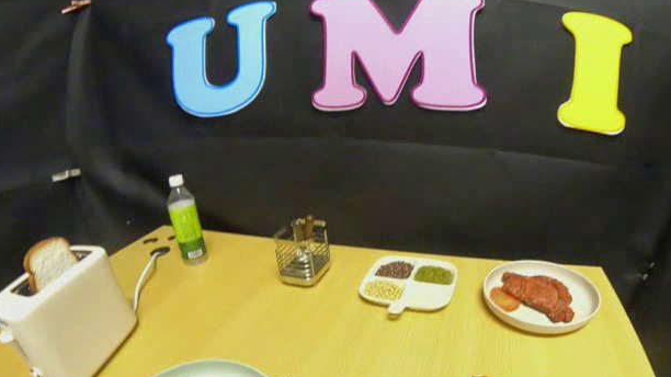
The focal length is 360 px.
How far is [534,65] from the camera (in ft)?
1.97

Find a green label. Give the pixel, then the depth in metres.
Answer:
(185, 220), 0.720 metres

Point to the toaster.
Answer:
(65, 320)

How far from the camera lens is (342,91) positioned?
73.2 centimetres

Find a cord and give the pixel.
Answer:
(148, 267)

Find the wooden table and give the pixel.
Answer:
(359,356)

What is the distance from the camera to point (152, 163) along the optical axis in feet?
3.19

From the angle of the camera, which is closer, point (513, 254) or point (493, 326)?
point (493, 326)

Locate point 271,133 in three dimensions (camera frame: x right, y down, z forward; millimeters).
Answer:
(-149, -148, 814)

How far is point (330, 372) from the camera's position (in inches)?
15.68

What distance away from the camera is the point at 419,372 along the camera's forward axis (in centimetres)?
38.2

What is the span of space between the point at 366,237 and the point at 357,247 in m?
0.04

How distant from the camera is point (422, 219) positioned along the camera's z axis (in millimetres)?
756

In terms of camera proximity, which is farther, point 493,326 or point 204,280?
point 204,280

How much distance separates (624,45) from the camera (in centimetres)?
51.8

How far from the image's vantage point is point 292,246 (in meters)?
0.61

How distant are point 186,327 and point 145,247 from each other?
44.4 cm

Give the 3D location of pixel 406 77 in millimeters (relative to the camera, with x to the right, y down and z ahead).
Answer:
(133, -261, 684)

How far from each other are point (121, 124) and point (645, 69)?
4.582 ft

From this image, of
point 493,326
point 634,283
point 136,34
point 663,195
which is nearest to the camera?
point 493,326

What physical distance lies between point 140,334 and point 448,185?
66.4cm

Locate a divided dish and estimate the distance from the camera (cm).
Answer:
(409, 283), 57.3 cm

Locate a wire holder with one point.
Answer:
[303,252]
